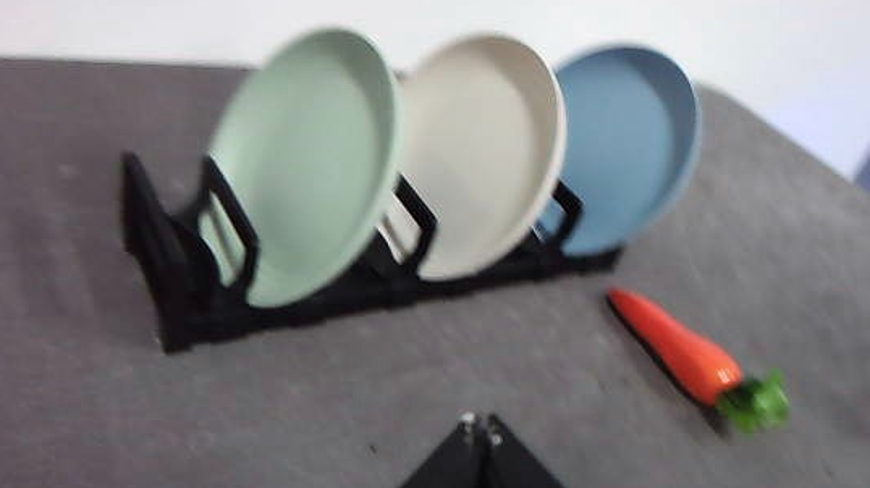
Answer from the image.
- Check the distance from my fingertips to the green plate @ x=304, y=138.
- About 43.9 cm.
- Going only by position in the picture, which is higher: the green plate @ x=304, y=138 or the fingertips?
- The green plate @ x=304, y=138.
